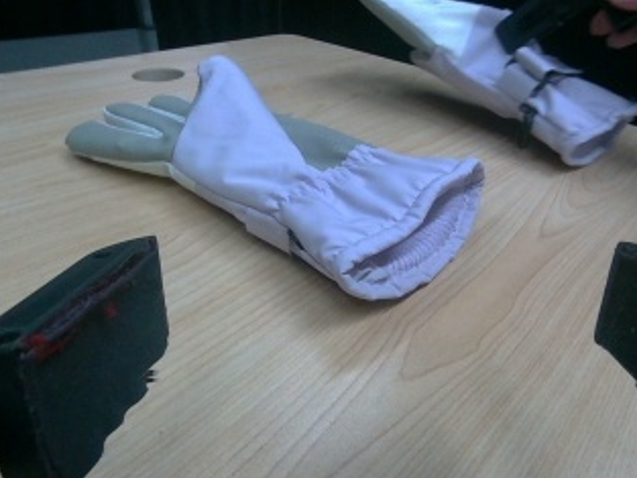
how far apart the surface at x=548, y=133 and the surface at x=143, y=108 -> 274mm
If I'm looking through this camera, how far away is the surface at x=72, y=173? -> 273mm
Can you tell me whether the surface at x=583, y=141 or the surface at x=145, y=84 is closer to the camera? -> The surface at x=583, y=141
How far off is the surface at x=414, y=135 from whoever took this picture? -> 346mm
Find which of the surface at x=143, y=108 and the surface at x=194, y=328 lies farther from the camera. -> The surface at x=143, y=108
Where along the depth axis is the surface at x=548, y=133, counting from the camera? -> 301mm
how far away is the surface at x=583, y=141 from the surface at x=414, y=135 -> 119mm
